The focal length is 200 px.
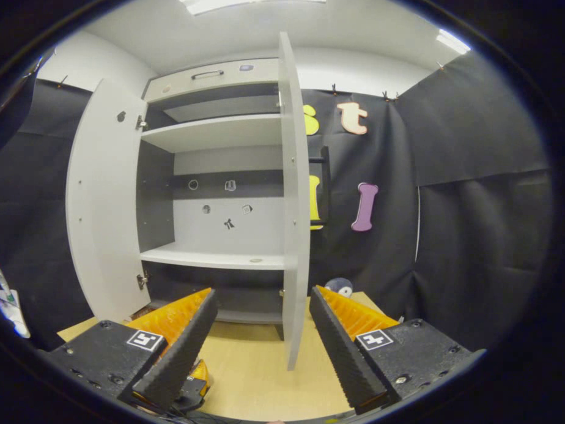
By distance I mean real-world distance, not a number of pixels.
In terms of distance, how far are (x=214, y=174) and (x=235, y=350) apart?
29.49 inches

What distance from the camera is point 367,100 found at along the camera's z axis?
970mm

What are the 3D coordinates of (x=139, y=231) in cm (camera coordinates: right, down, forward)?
(-45.9, 7.1, 50.6)

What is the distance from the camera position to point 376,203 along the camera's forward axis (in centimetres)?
99.1

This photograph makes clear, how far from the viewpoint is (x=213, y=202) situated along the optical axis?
76.9 centimetres

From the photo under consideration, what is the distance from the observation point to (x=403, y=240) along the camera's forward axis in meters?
1.003

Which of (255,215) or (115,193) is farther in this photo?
(255,215)

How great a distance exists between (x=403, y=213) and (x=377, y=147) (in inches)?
17.58

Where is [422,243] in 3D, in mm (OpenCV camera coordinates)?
(827, 198, 919)

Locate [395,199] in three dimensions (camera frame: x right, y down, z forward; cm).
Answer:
(64.4, -8.3, 98.2)

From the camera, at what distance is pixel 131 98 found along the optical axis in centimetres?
35.7

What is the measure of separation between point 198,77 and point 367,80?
3.825ft

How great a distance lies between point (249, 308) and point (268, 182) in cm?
54.5

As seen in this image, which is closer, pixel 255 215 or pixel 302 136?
pixel 302 136

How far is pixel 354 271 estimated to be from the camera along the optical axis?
1.050 metres

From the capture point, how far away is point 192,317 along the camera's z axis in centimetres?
9.3

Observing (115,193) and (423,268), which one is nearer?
(115,193)

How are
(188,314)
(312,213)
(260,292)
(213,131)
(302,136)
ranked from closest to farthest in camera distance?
(188,314)
(302,136)
(213,131)
(260,292)
(312,213)

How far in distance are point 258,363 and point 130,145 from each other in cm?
82.0

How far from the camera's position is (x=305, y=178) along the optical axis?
0.240 m

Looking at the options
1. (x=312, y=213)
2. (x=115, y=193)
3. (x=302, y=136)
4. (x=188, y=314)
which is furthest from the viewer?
(x=312, y=213)

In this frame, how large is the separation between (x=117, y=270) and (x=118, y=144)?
402mm

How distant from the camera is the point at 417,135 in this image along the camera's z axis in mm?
845
